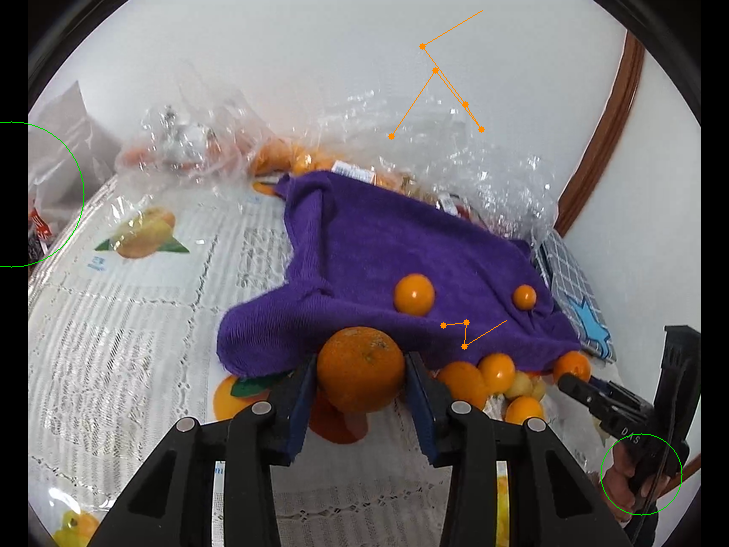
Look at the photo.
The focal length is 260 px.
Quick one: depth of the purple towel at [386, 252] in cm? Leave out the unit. 25.8
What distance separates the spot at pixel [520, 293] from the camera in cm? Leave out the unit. 28.4
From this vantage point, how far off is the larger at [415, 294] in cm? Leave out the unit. 18.5
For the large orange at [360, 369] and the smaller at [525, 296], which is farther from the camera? smaller
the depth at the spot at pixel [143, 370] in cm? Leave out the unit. 9.3
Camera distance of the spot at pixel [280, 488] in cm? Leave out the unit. 8.3
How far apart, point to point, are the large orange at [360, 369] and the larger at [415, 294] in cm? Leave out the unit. 9.6
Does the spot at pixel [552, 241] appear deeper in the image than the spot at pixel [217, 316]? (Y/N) Y
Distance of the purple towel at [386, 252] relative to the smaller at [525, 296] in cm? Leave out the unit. 18.4
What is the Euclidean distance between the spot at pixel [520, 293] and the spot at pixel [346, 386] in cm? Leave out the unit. 27.5
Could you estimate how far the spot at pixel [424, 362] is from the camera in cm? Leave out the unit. 16.4
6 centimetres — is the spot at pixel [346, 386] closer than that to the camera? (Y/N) N
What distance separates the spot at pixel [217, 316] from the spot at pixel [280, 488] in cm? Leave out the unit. 10.4
